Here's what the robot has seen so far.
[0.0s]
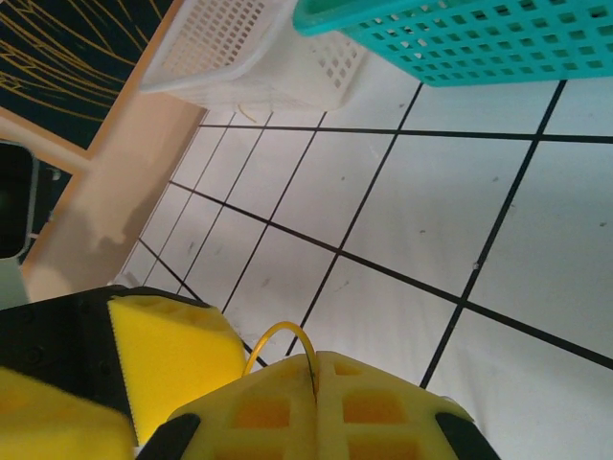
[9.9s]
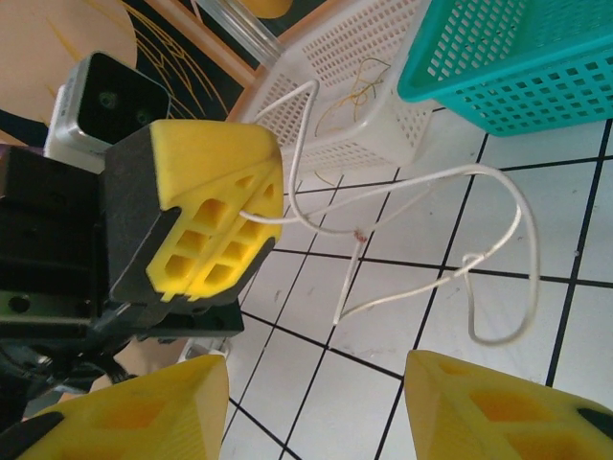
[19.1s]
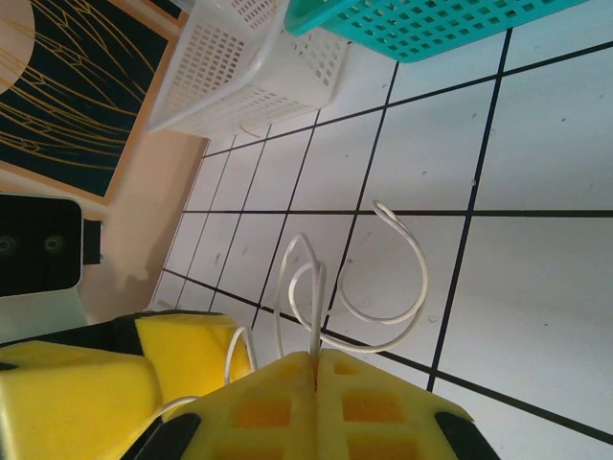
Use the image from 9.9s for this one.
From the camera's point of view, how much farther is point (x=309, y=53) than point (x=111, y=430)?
57.7 cm

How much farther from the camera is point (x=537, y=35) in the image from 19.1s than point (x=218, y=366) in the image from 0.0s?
11.5 cm

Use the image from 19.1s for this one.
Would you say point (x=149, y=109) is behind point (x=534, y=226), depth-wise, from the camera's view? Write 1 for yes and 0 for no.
1

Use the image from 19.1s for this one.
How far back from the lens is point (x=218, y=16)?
60.9 cm

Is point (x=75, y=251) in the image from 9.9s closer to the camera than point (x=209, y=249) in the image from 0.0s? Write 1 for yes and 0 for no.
1

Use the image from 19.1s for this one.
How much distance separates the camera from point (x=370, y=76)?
36.4 cm

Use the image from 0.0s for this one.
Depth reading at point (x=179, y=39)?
52.2 cm

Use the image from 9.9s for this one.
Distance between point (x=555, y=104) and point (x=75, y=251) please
32.5 cm

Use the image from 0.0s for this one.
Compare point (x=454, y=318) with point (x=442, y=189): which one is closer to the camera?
Point (x=454, y=318)

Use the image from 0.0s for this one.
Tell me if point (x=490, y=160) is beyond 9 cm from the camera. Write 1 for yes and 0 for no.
1

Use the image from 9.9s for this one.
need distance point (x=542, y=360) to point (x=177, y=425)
25.3 cm

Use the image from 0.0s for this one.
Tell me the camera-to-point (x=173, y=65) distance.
52.4 cm

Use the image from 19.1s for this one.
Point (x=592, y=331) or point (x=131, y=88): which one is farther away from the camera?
Point (x=131, y=88)

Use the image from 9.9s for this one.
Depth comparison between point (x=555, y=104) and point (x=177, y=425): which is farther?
Point (x=555, y=104)

